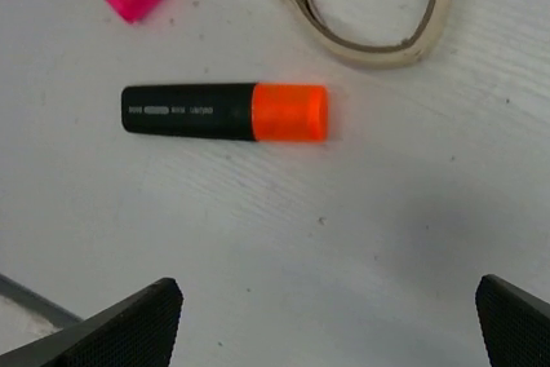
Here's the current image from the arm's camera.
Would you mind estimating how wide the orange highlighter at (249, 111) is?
approximately 1 inch
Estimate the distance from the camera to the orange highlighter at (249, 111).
approximately 9 inches
